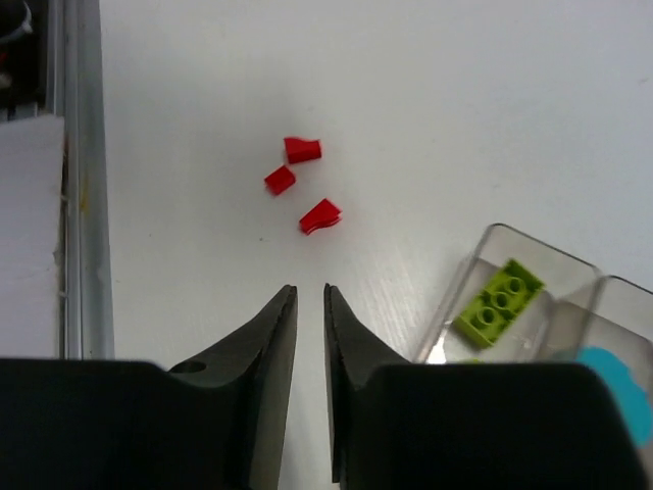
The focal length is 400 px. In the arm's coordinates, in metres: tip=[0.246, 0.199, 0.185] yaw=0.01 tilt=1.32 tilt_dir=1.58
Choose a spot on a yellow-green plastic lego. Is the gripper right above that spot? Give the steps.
Yellow-green plastic lego: pixel (495, 308)
Where the gripper would land: (319, 366)
Gap right in the image ≈ 0.129 m
Gap up in the image ≈ 0.038 m
Image right, in the arm's axes = (cos(yaw), sin(yaw)) = (cos(0.01), sin(0.01)) = (1.000, 0.010)
Image up, in the arm's axes = (-sin(yaw), cos(yaw)) = (-0.010, 1.000)
Move = gap right × image right + gap up × image up = 0.129 × (1.000, 0.010) + 0.038 × (-0.010, 1.000) = (0.129, 0.039) m
Target = tip + move = (0.246, 0.199) + (0.129, 0.039) = (0.375, 0.238) m
Length of the move = √(0.129² + 0.039²) = 0.135 m
Lined up (within 0.02 m)? 0.135 ≥ 0.02, so no
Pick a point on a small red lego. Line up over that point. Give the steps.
Small red lego: pixel (324, 214)
Where the gripper would land: (319, 366)
Gap right in the image ≈ 0.003 m
Gap up in the image ≈ 0.120 m
Image right, in the arm's axes = (cos(yaw), sin(yaw)) = (cos(0.01), sin(0.01)) = (1.000, 0.010)
Image up, in the arm's axes = (-sin(yaw), cos(yaw)) = (-0.010, 1.000)
Move = gap right × image right + gap up × image up = 0.003 × (1.000, 0.010) + 0.120 × (-0.010, 1.000) = (0.002, 0.120) m
Target = tip + move = (0.246, 0.199) + (0.002, 0.120) = (0.248, 0.319) m
Length of the move = √(0.002² + 0.120²) = 0.120 m
Lined up before the move (within 0.02 m)? 0.120 ≥ 0.02, so no
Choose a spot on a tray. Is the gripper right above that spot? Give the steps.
Tray: pixel (547, 329)
Where the gripper would land: (319, 366)
Gap right in the image ≈ 0.176 m
Gap up in the image ≈ 0.028 m
Image right, in the arm's axes = (cos(yaw), sin(yaw)) = (cos(0.01), sin(0.01)) = (1.000, 0.010)
Image up, in the arm's axes = (-sin(yaw), cos(yaw)) = (-0.010, 1.000)
Move = gap right × image right + gap up × image up = 0.176 × (1.000, 0.010) + 0.028 × (-0.010, 1.000) = (0.176, 0.030) m
Target = tip + move = (0.246, 0.199) + (0.176, 0.030) = (0.422, 0.229) m
Length of the move = √(0.176² + 0.030²) = 0.179 m
Lined up (within 0.02 m)? 0.179 ≥ 0.02, so no
